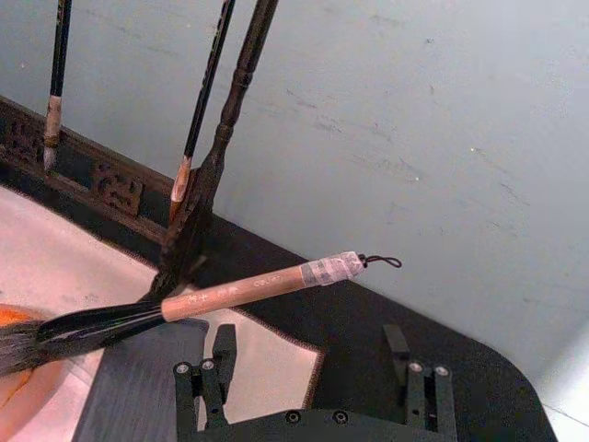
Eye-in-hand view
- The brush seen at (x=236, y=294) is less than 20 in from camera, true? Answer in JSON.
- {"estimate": true}
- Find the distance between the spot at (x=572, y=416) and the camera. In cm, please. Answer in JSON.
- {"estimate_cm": 46.5}
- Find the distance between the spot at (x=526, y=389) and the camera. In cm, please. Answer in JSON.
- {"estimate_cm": 40.9}
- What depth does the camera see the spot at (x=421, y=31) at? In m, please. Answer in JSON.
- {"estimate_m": 0.361}
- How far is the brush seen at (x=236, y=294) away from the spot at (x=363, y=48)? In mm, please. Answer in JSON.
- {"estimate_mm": 306}
